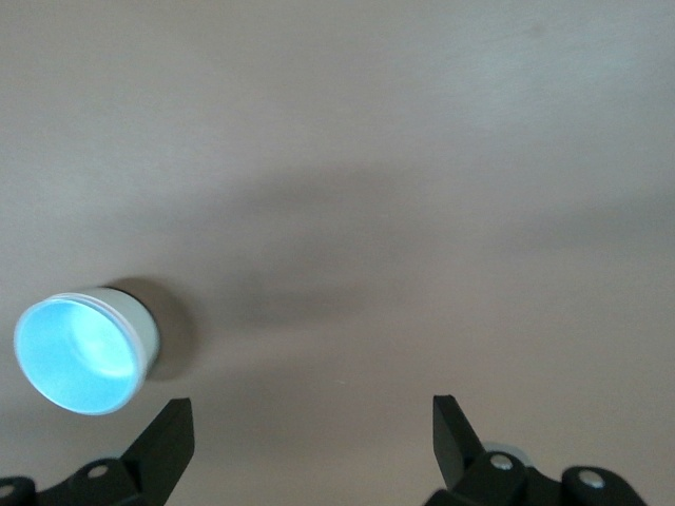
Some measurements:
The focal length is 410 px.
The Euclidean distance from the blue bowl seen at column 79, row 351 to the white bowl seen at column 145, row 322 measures 7.4 centimeters.
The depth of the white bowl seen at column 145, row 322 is 39.2 centimeters.
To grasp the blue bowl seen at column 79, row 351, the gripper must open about 11.6 centimeters.
